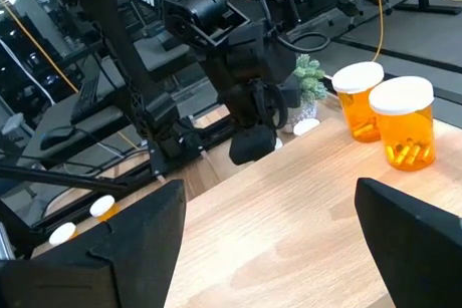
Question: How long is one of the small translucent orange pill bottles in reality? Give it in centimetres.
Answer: 7.7 centimeters

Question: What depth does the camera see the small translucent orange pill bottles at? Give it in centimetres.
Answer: 24.3 centimeters

